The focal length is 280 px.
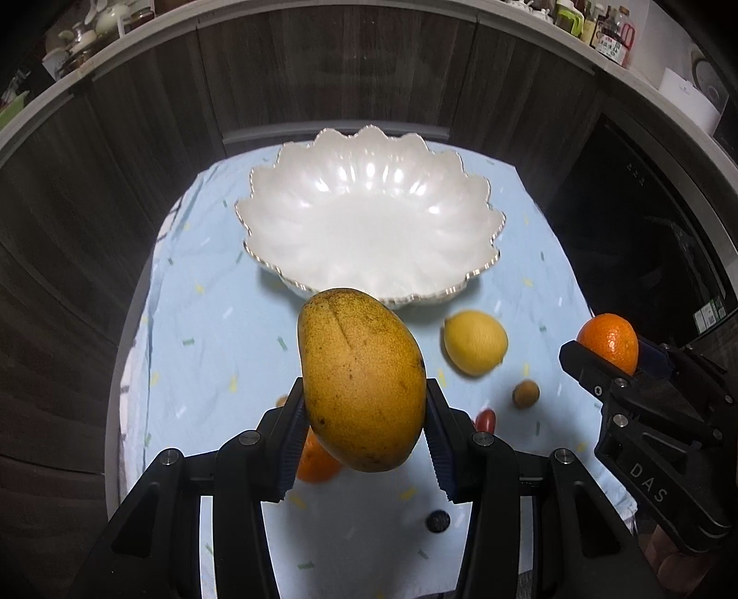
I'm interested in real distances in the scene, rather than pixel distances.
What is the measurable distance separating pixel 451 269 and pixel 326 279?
132mm

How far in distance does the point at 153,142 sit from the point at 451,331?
855 millimetres

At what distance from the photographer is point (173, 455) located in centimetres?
6.1

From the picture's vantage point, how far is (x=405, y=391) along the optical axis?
0.10m

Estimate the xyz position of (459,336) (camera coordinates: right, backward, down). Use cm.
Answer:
(7.9, -23.4, 1.9)

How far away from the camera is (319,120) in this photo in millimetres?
564

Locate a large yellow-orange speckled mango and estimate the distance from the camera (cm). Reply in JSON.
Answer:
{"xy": [362, 380], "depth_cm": 9.2}

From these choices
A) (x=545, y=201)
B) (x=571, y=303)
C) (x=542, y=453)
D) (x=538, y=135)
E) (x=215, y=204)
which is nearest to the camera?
(x=542, y=453)

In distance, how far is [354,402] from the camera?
0.09m

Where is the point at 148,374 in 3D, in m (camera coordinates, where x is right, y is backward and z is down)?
(-0.226, -0.226, 0.063)

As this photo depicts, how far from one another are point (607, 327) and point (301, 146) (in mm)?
374

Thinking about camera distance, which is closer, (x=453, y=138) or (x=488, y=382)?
(x=488, y=382)

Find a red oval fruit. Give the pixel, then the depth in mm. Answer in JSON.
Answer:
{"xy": [485, 419], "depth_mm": 225}

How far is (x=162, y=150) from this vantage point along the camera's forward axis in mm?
535

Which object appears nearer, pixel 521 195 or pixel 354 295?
pixel 354 295

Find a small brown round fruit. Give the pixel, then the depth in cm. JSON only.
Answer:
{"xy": [526, 394], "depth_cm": 23.1}

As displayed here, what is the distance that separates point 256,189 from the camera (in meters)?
0.28

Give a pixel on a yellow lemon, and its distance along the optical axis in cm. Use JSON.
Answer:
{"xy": [475, 343], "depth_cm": 22.4}

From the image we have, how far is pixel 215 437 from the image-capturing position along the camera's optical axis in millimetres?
212

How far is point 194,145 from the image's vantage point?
0.56 meters

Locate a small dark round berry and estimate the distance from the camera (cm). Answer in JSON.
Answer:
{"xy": [438, 522], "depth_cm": 18.1}

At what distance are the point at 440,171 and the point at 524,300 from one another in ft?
0.65

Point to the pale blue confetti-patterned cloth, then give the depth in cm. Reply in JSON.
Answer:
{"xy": [208, 332], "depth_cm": 25.8}
